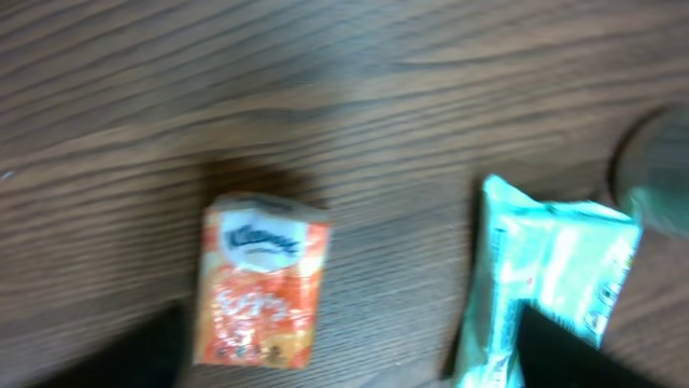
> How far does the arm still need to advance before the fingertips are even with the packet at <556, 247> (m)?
0.066 m
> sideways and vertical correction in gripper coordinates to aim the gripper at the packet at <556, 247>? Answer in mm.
right 100 mm / down 22 mm
